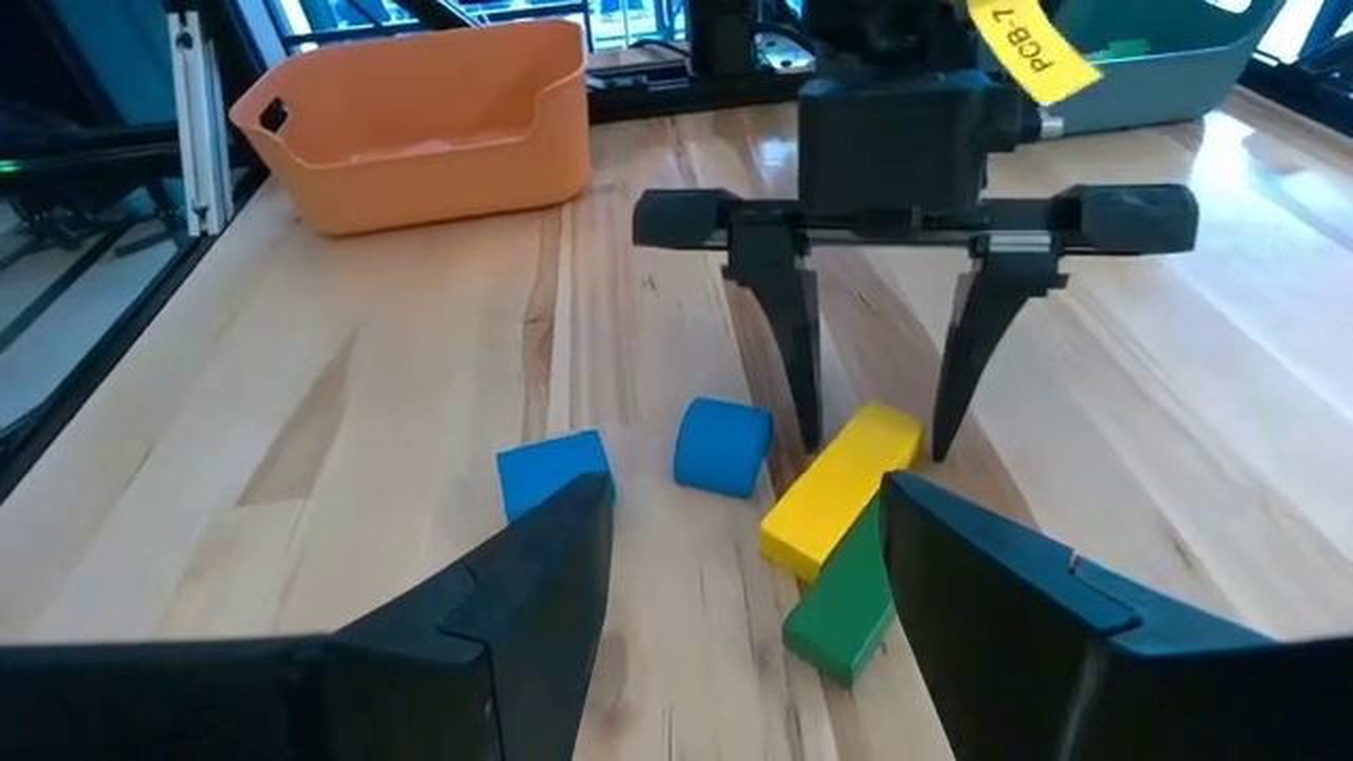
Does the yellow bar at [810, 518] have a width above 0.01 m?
Yep.
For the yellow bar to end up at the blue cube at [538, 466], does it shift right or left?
Left.
